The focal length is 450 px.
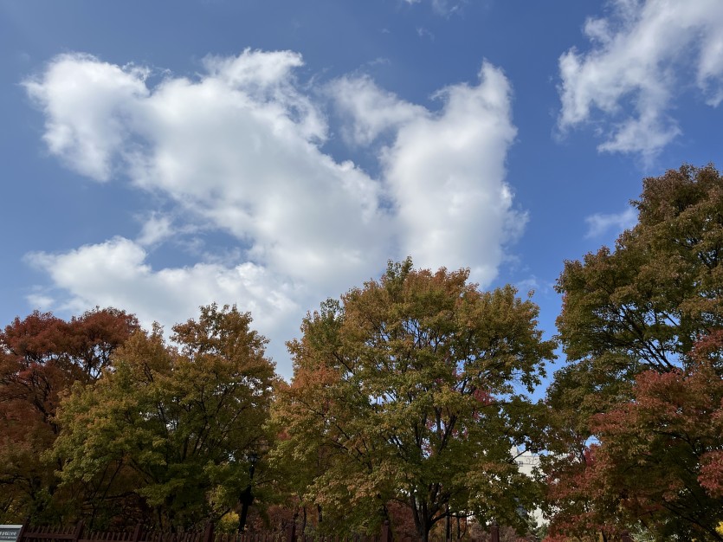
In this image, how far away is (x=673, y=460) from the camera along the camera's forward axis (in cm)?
1338

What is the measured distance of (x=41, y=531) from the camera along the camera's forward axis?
16203mm

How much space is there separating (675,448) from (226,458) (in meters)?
17.2

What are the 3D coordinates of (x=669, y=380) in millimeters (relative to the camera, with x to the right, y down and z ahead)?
(8452, 3003, 12219)

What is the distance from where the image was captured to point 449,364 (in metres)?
18.2

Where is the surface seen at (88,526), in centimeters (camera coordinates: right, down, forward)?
(-1314, 1233, 2147)

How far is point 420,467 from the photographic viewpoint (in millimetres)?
16156

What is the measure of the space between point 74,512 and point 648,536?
113ft

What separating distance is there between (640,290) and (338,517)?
1459cm

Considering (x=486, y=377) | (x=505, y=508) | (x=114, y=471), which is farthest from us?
(x=114, y=471)

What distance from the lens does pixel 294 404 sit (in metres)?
16.0

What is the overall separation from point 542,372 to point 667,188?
9008 millimetres

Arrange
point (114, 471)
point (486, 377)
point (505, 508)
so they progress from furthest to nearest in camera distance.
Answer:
1. point (114, 471)
2. point (486, 377)
3. point (505, 508)

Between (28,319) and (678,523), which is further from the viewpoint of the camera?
(28,319)

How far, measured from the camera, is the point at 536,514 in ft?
252

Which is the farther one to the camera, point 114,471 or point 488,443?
point 114,471

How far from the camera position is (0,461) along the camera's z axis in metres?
18.2

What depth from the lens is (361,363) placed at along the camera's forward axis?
1852 centimetres

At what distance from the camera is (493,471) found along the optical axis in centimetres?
1470

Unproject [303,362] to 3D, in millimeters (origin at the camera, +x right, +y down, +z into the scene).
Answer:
(-2606, 4103, 20016)

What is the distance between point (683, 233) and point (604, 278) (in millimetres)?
3016

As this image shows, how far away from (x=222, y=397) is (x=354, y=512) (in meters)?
7.72
